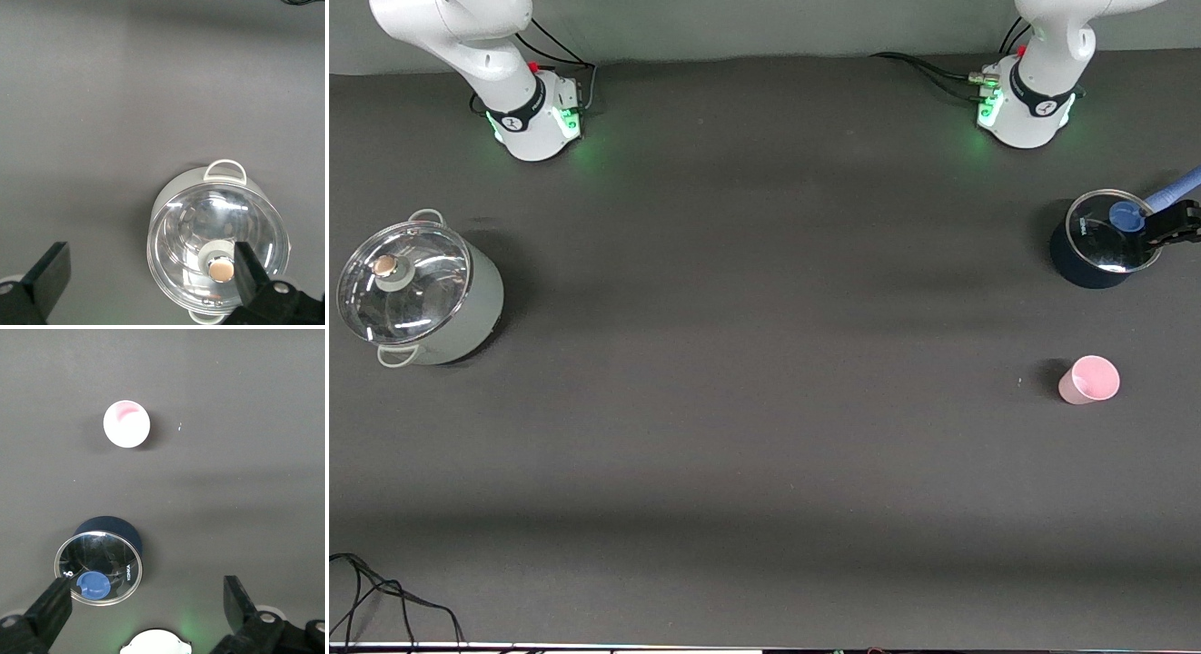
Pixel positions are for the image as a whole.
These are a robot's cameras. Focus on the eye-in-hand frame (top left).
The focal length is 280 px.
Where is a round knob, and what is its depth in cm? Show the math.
Location: (221, 269)
Endpoints: (221, 257), (221, 282)
Size in the image = 282 - 257 = 25 px
Actual size: about 3.6 cm
Depth = focal length * actual size / size in the image = 280 * 3.6 / 25 = 40.3 cm
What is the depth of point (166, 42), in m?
0.549
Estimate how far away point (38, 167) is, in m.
0.597
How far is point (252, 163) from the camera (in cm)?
57.8
